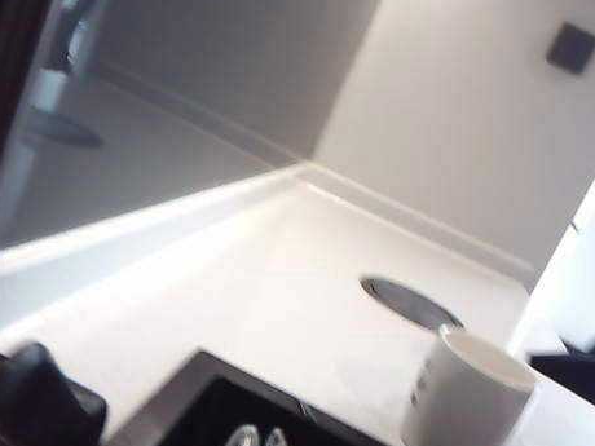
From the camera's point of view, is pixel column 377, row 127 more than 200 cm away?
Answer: No
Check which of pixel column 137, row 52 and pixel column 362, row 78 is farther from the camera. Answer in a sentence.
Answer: Pixel column 362, row 78 lies farther out.
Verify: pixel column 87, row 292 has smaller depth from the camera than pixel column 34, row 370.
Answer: No
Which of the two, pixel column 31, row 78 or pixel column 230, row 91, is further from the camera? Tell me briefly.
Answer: Looks like pixel column 230, row 91.
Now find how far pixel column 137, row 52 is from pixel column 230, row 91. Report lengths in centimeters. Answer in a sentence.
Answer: They're about 23.4 cm apart.
